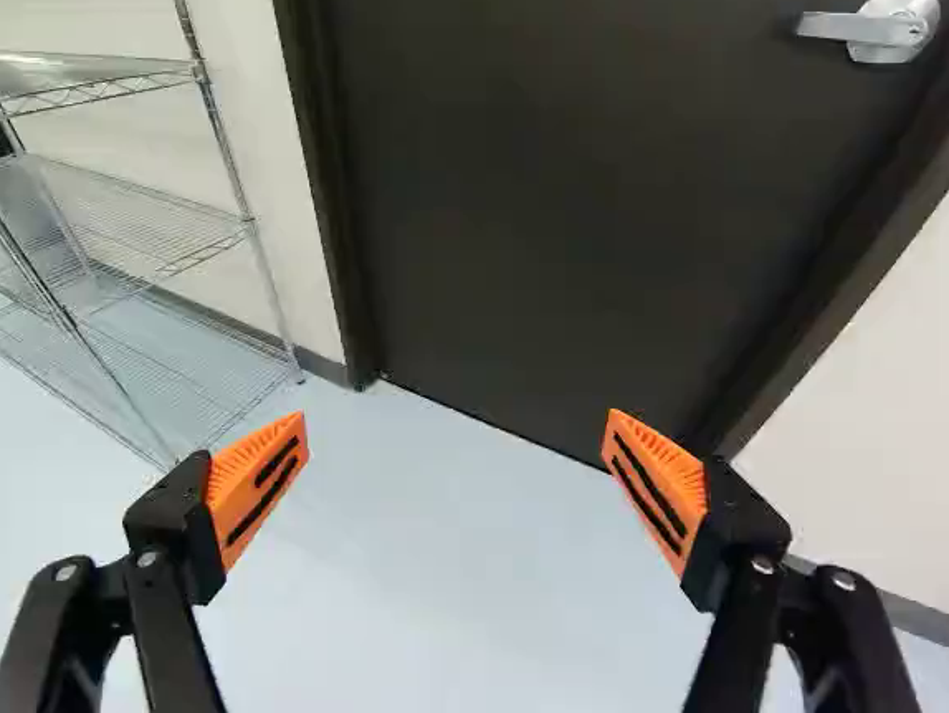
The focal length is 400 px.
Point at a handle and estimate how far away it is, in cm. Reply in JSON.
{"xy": [880, 30], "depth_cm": 38.7}
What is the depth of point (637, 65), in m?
0.520
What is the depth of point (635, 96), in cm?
53.9
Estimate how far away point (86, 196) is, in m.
1.132
